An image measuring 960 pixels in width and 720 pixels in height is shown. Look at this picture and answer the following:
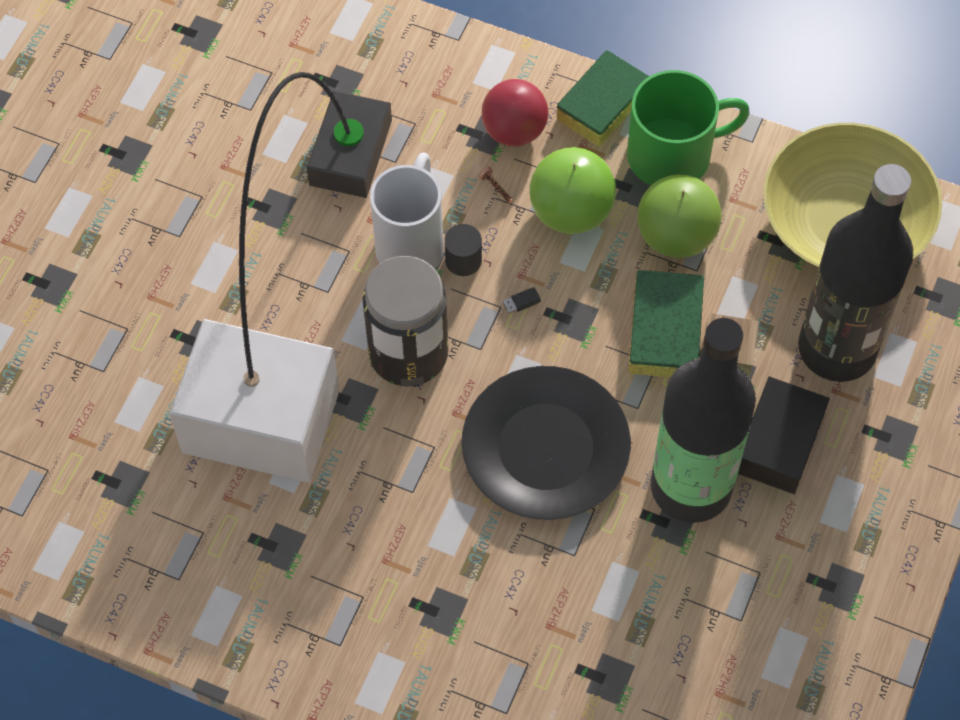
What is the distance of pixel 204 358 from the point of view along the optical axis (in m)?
1.875

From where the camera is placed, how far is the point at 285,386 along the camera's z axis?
6.110 feet

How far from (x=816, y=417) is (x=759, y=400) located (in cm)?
5.4

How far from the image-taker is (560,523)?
6.226 ft

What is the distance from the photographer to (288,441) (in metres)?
1.840

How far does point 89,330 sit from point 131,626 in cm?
30.5

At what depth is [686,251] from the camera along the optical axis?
198.1cm

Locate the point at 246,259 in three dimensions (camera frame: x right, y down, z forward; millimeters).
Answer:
(-228, -98, 2024)

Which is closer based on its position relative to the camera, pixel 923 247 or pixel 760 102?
pixel 923 247

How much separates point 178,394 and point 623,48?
1.318 metres

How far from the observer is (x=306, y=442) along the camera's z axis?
185.5 cm

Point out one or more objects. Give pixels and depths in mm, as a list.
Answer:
- sponge (600, 98): 2073 mm
- bottle (703, 428): 1726 mm

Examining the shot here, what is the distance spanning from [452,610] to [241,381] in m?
0.279

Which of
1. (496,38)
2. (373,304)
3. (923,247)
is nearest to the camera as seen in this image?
(373,304)

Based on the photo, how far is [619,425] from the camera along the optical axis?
1.926 meters

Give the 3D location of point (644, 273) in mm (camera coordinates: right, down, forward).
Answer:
(157, -83, 1983)

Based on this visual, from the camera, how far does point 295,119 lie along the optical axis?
2.097 meters
